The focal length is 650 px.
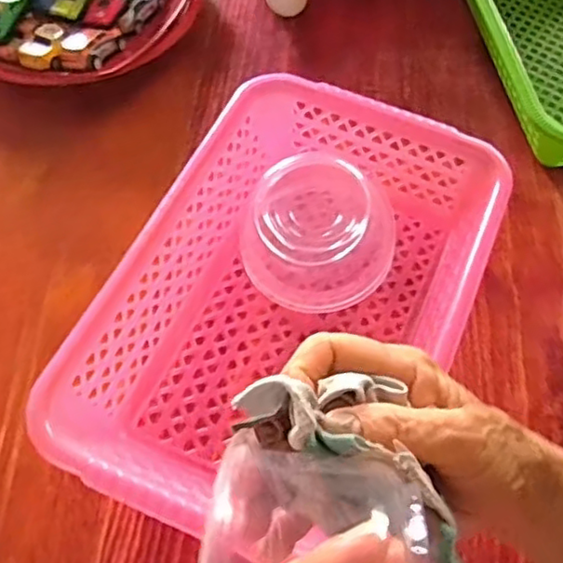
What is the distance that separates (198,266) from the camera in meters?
0.497

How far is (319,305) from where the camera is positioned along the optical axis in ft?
1.618

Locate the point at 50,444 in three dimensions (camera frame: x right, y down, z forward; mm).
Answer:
(-122, 87, 391)

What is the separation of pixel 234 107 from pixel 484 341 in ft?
0.833

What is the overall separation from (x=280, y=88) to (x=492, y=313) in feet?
0.780

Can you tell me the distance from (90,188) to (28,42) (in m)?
0.129

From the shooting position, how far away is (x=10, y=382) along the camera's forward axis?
490 millimetres

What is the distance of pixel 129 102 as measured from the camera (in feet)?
1.952

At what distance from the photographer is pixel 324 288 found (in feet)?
1.638

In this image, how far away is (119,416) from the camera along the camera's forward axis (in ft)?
1.510

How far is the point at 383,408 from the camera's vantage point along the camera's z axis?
0.250 m

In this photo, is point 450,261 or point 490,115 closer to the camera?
point 450,261

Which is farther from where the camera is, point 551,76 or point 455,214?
point 551,76

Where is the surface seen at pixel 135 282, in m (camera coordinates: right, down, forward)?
(-0.091, -0.001, 0.441)

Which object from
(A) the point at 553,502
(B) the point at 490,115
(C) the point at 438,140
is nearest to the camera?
(A) the point at 553,502

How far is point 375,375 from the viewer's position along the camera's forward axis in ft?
0.883

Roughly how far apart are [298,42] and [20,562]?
467 mm

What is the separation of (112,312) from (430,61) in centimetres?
38.6

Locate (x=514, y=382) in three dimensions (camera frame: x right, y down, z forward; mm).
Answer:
(168, 73, 459)

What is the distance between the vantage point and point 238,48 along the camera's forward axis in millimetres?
613

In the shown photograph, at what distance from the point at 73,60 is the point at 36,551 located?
36.5cm

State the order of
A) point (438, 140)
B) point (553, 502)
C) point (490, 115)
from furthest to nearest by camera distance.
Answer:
1. point (490, 115)
2. point (438, 140)
3. point (553, 502)

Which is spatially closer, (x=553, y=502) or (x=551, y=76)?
(x=553, y=502)
